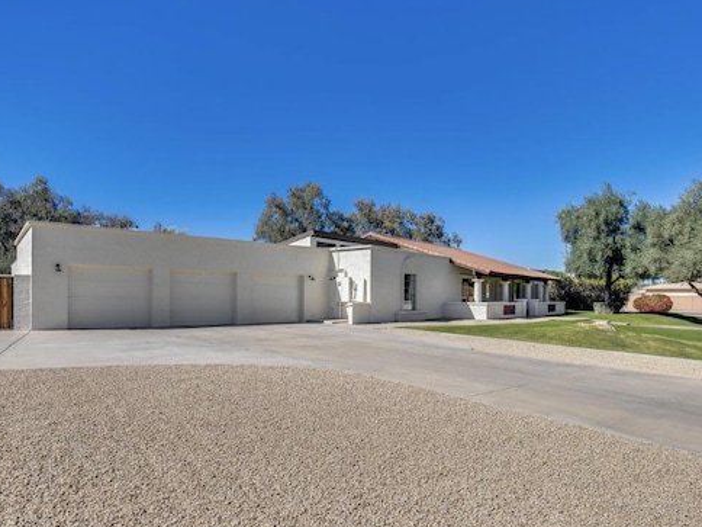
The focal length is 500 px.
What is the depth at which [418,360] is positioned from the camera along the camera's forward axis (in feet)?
38.9

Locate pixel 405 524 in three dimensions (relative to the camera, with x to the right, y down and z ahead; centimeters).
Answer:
(37, 179, 345)

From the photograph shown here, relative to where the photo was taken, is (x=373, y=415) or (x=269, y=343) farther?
(x=269, y=343)

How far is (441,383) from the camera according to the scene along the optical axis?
29.3 feet

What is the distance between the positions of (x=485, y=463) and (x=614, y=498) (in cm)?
108

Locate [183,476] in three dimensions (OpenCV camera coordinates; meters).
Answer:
(-1.39, 1.77, 4.11)

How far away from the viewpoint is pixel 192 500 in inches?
145

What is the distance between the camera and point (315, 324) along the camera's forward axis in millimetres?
23023

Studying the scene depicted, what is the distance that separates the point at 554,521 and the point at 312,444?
7.82 ft

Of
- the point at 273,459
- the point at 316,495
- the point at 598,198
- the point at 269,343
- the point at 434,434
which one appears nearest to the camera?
the point at 316,495

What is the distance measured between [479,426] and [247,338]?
36.1 ft

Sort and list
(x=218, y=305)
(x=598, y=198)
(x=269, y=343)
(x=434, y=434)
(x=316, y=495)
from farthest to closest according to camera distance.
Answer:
(x=598, y=198)
(x=218, y=305)
(x=269, y=343)
(x=434, y=434)
(x=316, y=495)

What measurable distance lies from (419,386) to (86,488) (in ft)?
18.8

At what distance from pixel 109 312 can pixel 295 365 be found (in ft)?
38.7

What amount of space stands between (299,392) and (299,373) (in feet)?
5.62

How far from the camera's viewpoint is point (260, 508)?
359 centimetres

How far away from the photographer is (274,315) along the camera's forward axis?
2355 centimetres

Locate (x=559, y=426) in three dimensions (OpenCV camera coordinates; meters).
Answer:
(2.53, 1.99, 6.23)

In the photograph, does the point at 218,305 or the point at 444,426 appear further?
the point at 218,305

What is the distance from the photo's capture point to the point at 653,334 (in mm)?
18564

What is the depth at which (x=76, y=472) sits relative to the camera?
408 cm

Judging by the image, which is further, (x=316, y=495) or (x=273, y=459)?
(x=273, y=459)

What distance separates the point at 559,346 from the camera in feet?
51.1
